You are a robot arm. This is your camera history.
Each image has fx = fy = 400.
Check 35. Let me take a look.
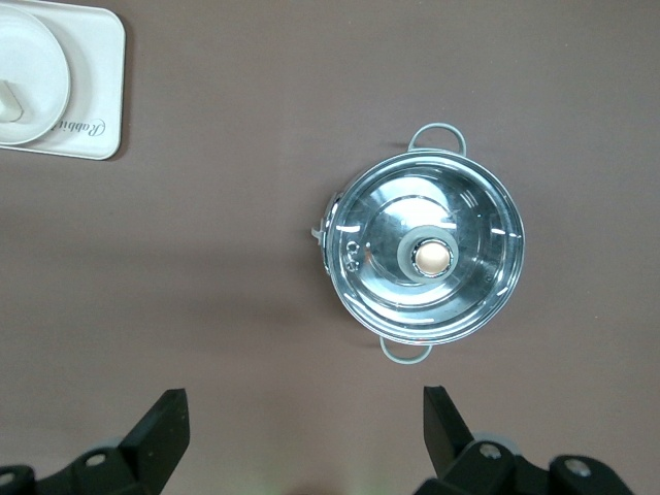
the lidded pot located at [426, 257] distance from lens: 436 mm
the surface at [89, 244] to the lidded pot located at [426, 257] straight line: 538 mm
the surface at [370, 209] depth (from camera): 566 mm
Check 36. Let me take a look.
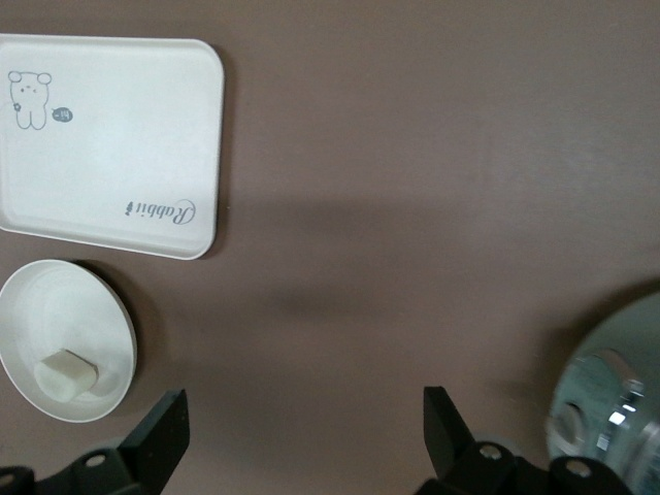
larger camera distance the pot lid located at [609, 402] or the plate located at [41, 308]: the plate
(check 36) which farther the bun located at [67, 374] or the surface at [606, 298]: the bun located at [67, 374]
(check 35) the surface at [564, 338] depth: 629 mm
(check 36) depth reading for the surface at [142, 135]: 420 mm
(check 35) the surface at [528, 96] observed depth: 583 mm
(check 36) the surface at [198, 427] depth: 462 mm
